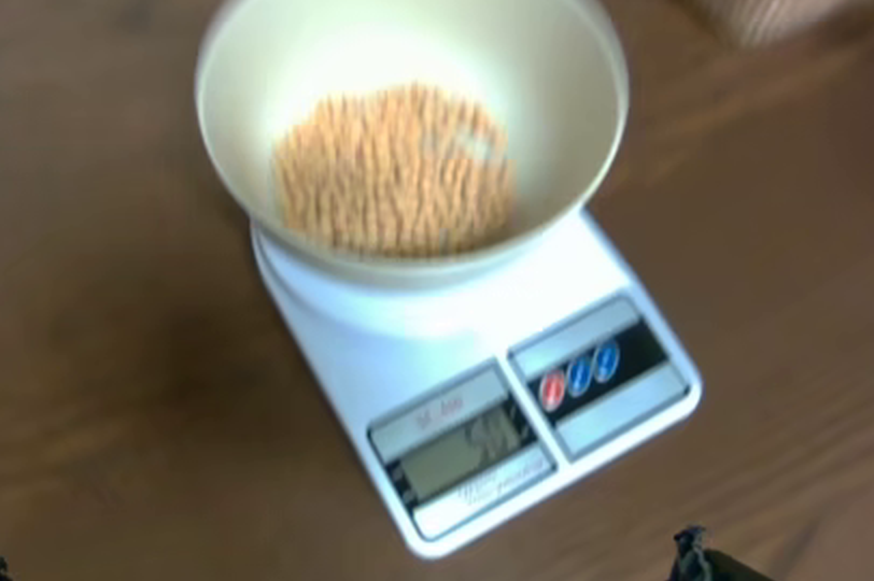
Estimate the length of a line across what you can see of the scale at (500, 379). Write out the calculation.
Physical size ≈ 15.1 cm
Edge pixels: (331, 403), (611, 247)
Size in the image = √((611 - 331)² + (403 - 247)²) = 321 px
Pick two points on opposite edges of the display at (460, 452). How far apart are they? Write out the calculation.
Physical size ≈ 5.7 cm
Edge pixels: (407, 481), (522, 420)
Size in the image = √((522 - 407)² + (481 - 420)²) = 130 px
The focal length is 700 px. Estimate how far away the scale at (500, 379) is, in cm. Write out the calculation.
Distance = focal length × physical size / size in the image = 700 × 15.1 / 321 = 32.9 cm
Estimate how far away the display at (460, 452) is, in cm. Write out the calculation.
Distance = focal length × physical size / size in the image = 700 × 5.7 / 130 = 30.7 cm
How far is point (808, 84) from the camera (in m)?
0.39
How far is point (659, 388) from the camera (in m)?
0.31
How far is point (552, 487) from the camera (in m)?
0.30
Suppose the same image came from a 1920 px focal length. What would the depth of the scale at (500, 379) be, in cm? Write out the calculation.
Distance = focal length × physical size / size in the image = 1920 × 15.1 / 321 = 90.3 cm
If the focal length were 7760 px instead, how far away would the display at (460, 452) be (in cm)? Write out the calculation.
Distance = focal length × physical size / size in the image = 7760 × 5.7 / 130 = 340.2 cm
